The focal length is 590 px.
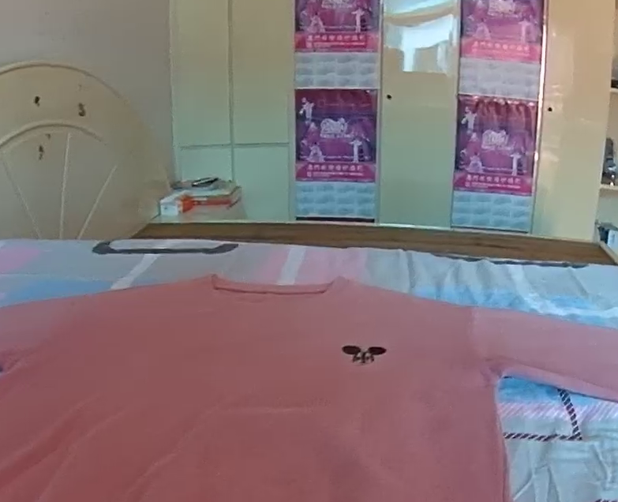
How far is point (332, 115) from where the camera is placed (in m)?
2.742

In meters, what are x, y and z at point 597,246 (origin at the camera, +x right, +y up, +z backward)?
(1.160, 0.060, -2.188)

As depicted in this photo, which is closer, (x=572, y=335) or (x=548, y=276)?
(x=572, y=335)

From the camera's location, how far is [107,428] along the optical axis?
42.7 centimetres

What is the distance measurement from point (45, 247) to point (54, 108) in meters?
1.061

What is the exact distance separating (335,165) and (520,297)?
2180 mm

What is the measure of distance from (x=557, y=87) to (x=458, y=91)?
464mm

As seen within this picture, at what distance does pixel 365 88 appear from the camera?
8.782ft

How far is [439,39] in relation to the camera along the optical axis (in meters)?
2.550

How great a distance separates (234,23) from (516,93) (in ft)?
4.413

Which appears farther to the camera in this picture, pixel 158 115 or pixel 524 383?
pixel 158 115

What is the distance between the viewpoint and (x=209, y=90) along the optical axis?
2.784 metres

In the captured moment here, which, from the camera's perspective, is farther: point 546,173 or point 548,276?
point 546,173

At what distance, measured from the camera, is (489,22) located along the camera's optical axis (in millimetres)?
2480

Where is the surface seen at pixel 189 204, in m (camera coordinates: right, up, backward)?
(-0.551, 0.229, -2.684)

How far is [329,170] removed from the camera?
281.3 cm

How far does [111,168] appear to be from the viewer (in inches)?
87.84
